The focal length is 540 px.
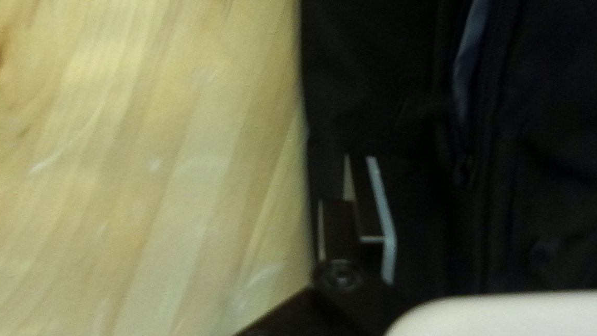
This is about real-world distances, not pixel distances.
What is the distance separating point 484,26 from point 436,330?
189 mm

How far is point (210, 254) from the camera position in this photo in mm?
263

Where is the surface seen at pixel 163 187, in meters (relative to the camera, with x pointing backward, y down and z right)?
(-0.242, 0.009, -0.060)

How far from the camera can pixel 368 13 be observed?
268mm

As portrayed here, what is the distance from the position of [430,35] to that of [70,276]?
19.5 centimetres

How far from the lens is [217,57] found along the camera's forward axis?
0.250 metres

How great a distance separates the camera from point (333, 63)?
0.897 feet

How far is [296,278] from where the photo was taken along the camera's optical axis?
1.004ft

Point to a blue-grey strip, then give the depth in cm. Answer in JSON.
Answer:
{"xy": [480, 25], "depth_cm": 24.1}

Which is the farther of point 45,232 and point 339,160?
point 339,160

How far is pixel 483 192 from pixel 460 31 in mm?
74

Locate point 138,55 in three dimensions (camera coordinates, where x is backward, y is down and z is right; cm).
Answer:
(-22.5, -4.6, -6.6)

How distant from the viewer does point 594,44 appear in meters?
0.255

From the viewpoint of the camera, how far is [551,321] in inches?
3.35

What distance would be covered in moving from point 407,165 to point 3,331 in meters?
0.191

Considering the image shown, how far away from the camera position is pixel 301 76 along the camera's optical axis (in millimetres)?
284

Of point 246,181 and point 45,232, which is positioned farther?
point 246,181
